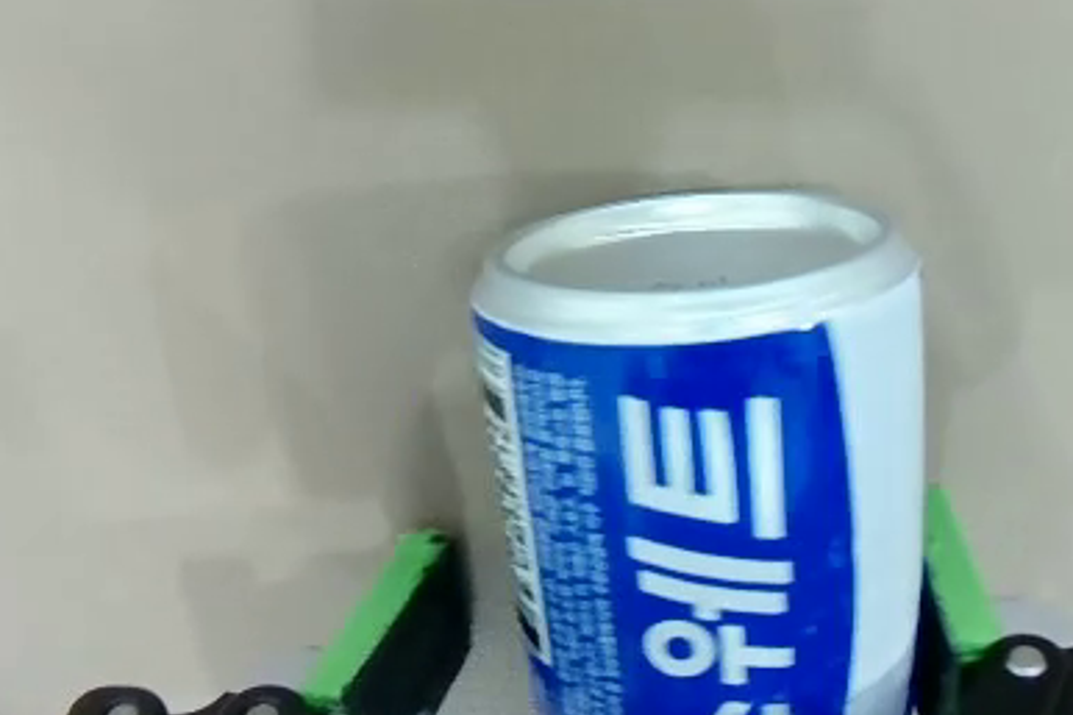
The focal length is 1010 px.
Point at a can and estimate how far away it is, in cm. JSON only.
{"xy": [701, 360], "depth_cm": 8.9}
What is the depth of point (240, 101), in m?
0.134
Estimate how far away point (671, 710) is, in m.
0.095
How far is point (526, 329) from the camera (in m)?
0.093
